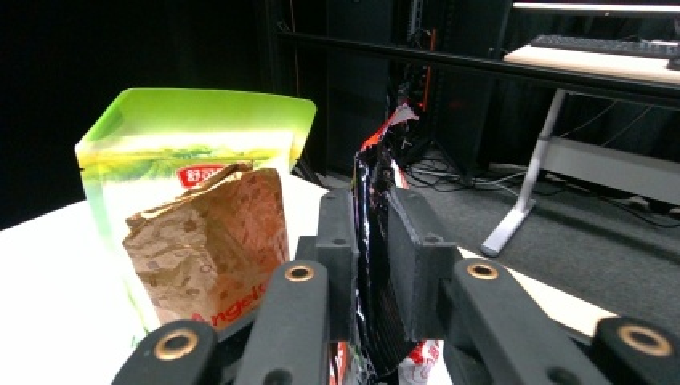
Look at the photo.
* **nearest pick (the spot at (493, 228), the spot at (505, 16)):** The spot at (505, 16).
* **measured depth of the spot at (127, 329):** 0.306 m.
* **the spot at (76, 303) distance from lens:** 0.330 m.
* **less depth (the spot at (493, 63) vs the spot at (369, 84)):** The spot at (493, 63).
